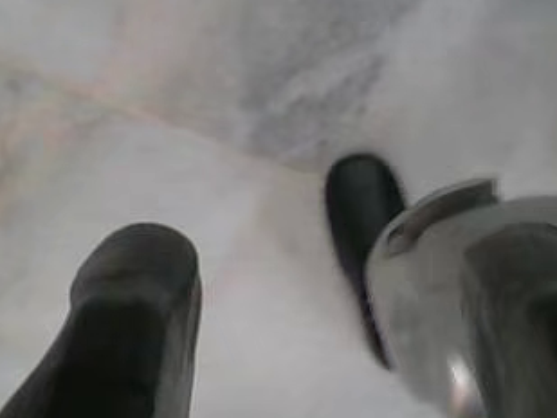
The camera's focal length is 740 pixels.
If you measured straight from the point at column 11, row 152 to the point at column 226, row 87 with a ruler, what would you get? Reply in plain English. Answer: 7.3 in
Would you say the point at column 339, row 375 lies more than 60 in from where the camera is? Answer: no
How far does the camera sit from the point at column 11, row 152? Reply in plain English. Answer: It's roughly 23.9 in from the lens.
